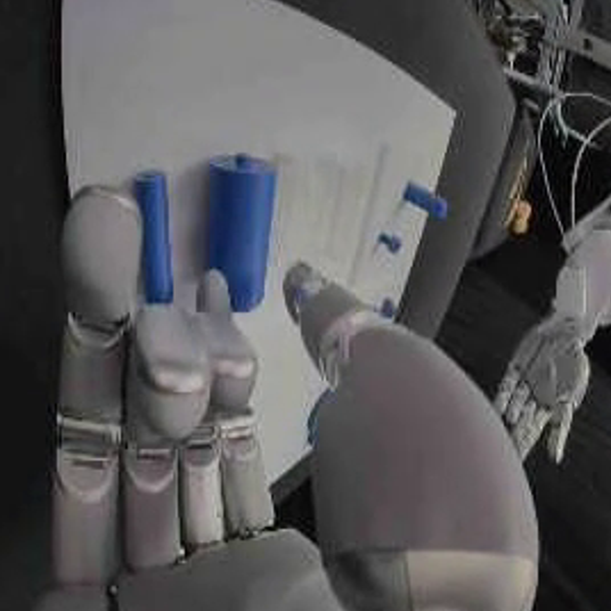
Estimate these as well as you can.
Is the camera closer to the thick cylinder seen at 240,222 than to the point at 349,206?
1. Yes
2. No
1. Yes
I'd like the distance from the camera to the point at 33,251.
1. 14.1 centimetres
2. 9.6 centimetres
2. 9.6 centimetres
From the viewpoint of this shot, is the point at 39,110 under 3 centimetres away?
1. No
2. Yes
1. No
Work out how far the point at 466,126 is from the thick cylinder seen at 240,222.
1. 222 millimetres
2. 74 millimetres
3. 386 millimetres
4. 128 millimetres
3. 386 millimetres
